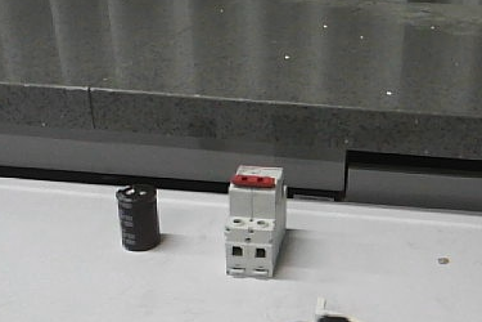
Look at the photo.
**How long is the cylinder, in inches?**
2.1

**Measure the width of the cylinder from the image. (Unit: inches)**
1.1

